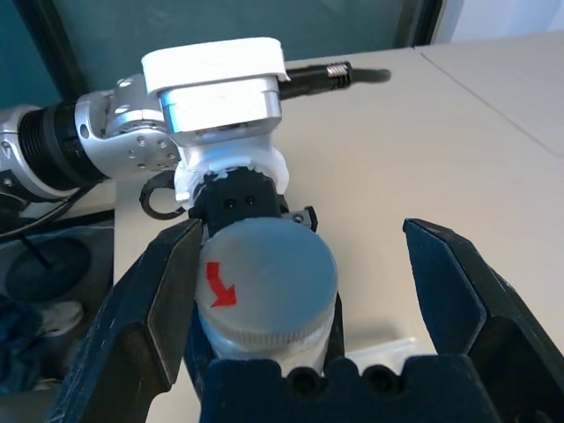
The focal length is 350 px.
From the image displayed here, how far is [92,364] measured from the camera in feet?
0.222

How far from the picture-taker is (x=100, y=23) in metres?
1.053

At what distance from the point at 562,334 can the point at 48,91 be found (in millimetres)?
1365

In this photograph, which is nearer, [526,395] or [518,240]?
[526,395]

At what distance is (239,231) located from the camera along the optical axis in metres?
0.135

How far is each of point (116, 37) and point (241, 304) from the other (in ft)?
4.046

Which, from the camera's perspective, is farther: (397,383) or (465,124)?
(465,124)

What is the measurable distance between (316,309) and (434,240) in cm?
4.3

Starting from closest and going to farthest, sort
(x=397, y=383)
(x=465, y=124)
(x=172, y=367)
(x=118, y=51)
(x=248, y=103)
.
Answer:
(x=397, y=383) < (x=172, y=367) < (x=248, y=103) < (x=465, y=124) < (x=118, y=51)

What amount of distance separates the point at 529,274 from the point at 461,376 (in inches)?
15.13

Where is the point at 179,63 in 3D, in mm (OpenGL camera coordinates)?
(-43, 64, -152)

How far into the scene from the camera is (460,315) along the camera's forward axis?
0.289 ft

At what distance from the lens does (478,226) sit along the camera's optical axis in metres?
0.410

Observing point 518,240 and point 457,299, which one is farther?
point 518,240

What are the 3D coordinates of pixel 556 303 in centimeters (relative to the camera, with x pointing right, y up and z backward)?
(27.6, -9.3, -33.9)

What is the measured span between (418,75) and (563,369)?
75.7 centimetres

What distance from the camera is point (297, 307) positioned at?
0.370 feet

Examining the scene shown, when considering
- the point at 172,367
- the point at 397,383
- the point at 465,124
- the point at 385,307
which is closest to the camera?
the point at 397,383

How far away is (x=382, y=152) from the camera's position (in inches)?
20.32

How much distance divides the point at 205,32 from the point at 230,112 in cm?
117.3

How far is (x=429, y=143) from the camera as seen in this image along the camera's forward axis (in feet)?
1.745

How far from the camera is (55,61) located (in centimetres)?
106.0

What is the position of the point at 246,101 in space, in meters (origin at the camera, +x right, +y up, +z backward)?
(-0.014, 0.051, -0.165)
